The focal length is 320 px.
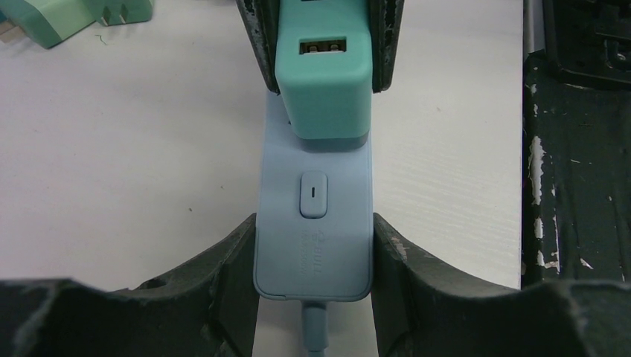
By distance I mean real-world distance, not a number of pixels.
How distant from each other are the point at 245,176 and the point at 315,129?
0.092m

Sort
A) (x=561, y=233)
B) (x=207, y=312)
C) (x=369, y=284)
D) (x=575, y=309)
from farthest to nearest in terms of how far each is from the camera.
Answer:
(x=561, y=233) > (x=369, y=284) > (x=207, y=312) > (x=575, y=309)

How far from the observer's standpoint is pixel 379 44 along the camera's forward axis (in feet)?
0.282

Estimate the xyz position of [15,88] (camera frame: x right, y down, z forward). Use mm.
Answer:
(-211, -63, 221)

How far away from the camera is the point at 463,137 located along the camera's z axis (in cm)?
19.6

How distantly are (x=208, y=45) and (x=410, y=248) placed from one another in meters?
0.215

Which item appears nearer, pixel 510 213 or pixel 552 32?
pixel 510 213

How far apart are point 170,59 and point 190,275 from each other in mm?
204

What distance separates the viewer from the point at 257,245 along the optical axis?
0.383ft

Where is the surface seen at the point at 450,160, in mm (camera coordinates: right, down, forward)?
(76, -11, 188)

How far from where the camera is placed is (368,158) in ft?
0.411

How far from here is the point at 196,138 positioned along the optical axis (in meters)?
0.198

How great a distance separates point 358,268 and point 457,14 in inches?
9.31

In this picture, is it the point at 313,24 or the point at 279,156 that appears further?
the point at 279,156

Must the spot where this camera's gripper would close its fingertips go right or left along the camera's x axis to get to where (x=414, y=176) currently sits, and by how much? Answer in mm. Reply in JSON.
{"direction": "right", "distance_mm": 56}

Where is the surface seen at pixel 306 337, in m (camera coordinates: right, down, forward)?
(-0.005, 0.055, 0.112)

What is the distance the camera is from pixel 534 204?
0.568 feet

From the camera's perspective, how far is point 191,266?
87mm

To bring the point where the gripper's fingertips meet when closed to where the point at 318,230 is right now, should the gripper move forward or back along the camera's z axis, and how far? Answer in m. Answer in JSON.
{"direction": "back", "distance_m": 0.033}

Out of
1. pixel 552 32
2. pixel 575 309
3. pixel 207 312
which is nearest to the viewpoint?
pixel 575 309

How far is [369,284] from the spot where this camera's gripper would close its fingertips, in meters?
0.047

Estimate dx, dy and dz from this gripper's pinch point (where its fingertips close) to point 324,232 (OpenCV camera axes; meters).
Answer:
(0.003, 0.000, -0.033)

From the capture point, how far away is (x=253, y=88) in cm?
21.7

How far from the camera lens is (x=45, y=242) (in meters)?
0.167

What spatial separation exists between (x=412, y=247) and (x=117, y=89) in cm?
22.1

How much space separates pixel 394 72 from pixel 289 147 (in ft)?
0.430

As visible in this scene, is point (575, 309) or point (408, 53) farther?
point (408, 53)
